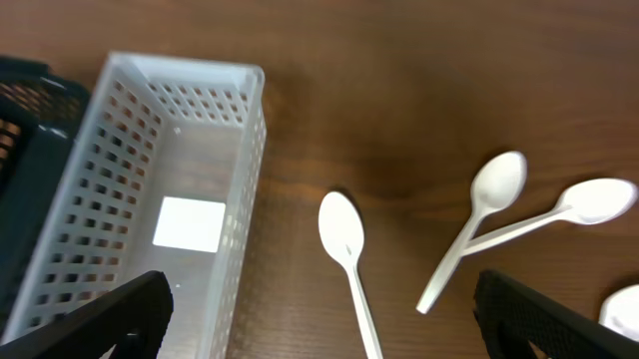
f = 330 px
According to the camera on the gripper, do we move up or down to point at the black basket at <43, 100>?
up
If I wanted my jaws lined up with the black basket, how far would I slide sideways in meters? Number only. Count right as positive.
-0.234
Robot, how far forward along the approach axis is the white spoon at <595, 200> from your fingertips in meters? Number only.
0.183
how far left or right do the fingers have to go to be in line with the white spoon at <595, 200>
(in meters) Number only. Use signs: + is right.
0.249
Depth to the black basket, please. (in meters) Number only.
0.273
